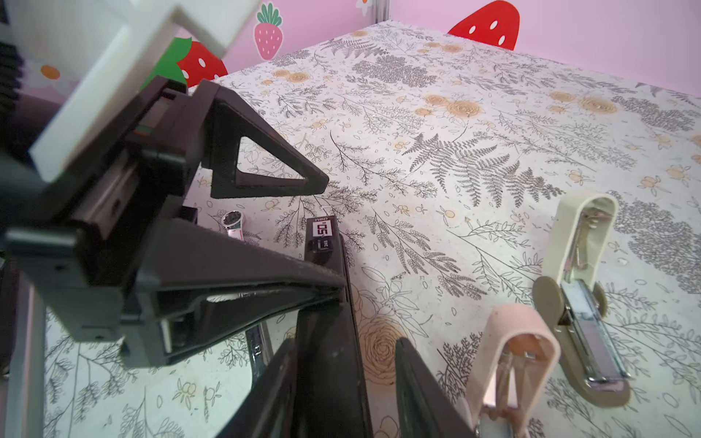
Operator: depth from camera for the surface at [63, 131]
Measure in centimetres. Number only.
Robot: 6.7
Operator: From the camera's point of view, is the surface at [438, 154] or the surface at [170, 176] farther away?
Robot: surface at [438, 154]
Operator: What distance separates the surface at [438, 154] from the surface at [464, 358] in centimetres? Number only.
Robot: 19.8
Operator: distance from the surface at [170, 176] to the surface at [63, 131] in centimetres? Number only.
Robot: 3.2
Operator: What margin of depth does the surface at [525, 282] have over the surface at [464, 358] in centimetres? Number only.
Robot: 2.8
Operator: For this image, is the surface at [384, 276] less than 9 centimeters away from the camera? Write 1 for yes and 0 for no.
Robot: 0
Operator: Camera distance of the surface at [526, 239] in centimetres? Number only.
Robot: 20.6
